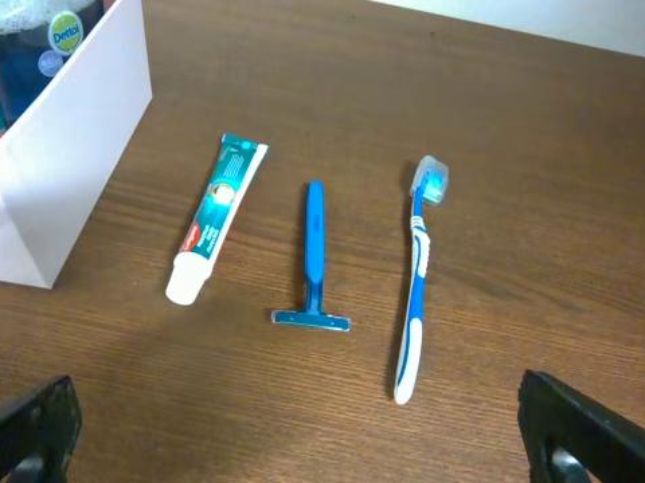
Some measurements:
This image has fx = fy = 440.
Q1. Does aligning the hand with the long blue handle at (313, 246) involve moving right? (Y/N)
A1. Y

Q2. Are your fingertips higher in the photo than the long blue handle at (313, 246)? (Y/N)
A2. N

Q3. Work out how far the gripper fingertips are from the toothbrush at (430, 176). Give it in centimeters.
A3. around 26.1 centimeters

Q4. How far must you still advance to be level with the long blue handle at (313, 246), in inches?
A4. around 6.5 inches

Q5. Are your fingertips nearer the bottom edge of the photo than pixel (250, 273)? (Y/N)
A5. Y

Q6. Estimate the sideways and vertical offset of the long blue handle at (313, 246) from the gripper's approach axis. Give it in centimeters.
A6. right: 1.5 centimeters / down: 4.1 centimeters

